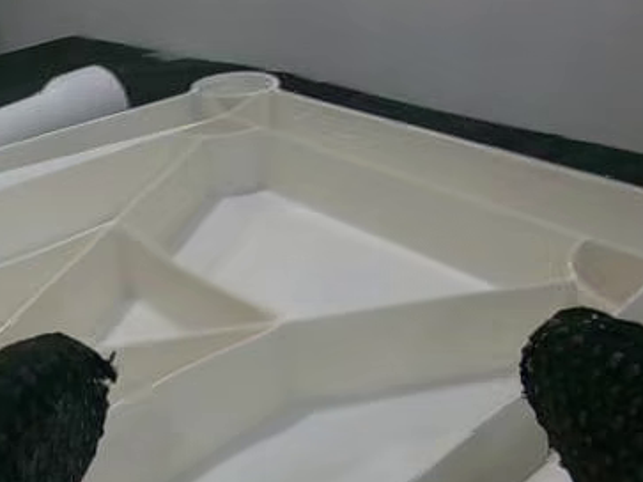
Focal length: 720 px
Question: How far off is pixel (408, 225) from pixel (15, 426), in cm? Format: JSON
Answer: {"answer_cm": 28}

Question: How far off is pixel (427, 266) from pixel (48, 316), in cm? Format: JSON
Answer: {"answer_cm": 16}

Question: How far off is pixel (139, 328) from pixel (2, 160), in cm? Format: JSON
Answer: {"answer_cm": 14}

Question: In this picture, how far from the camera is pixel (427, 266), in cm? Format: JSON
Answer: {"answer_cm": 33}

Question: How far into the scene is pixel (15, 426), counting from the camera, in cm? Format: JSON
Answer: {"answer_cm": 7}

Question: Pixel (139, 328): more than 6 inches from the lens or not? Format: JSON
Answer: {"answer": true}

